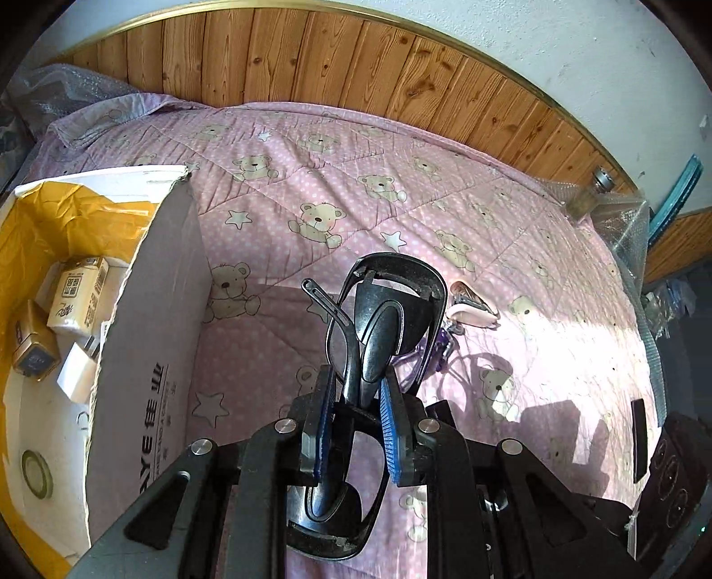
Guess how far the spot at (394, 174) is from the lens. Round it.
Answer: Approximately 37 centimetres.
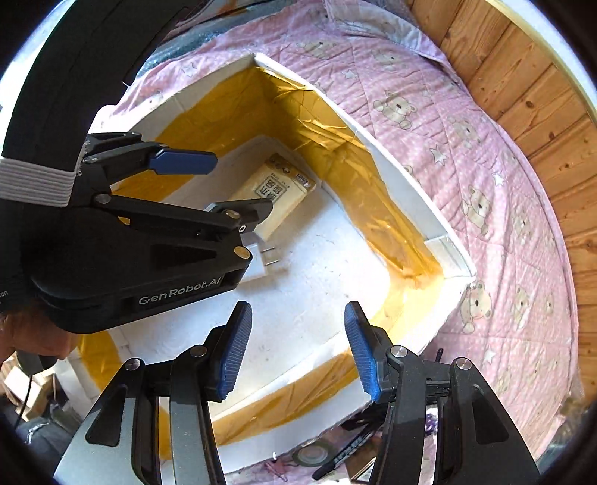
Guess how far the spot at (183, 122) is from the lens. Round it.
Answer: Approximately 17 centimetres.
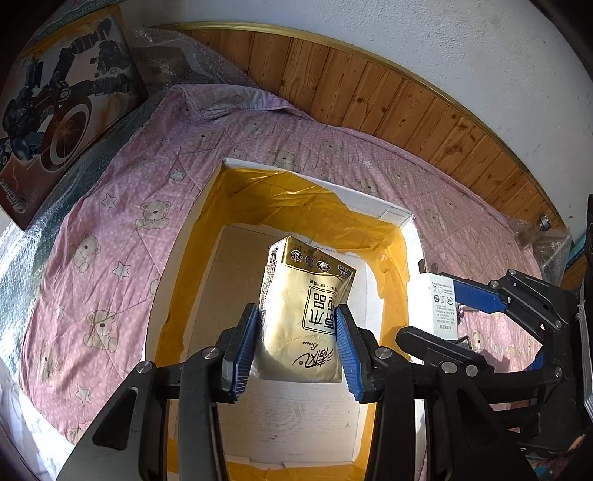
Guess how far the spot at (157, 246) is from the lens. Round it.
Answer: Approximately 27 centimetres.
